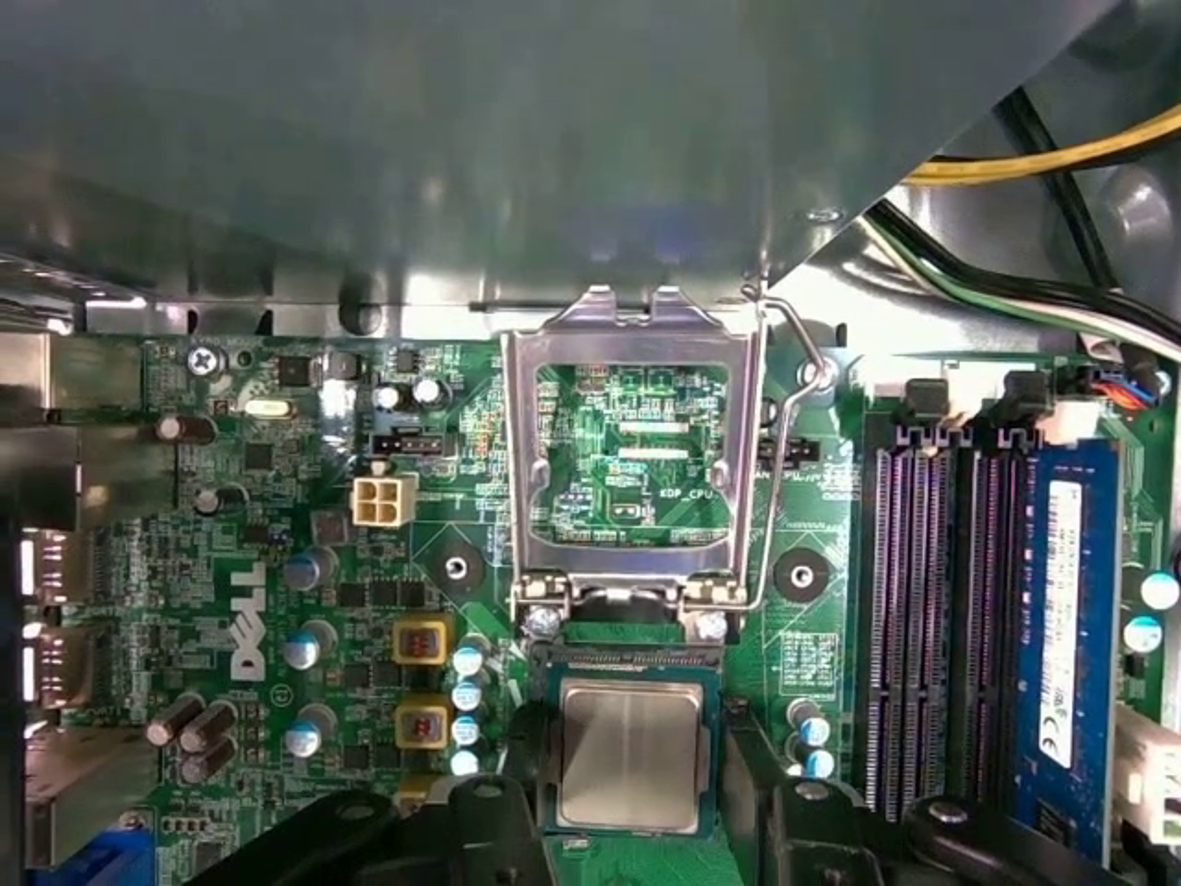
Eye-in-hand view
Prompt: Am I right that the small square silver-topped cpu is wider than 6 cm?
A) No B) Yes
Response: A

